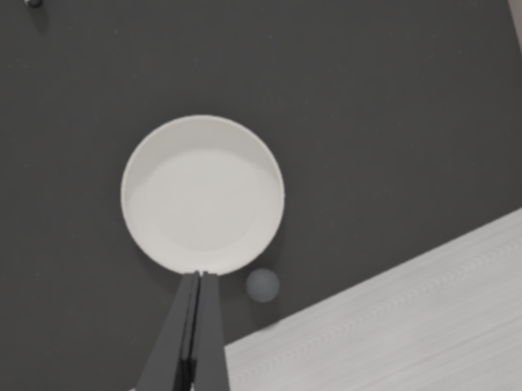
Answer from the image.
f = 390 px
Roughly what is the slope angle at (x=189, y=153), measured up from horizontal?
0°
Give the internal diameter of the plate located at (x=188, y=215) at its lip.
190mm
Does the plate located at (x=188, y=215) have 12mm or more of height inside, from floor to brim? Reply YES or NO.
YES
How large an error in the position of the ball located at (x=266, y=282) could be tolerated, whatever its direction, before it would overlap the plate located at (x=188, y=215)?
16mm
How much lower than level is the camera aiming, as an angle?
78°
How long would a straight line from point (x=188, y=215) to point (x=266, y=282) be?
130mm
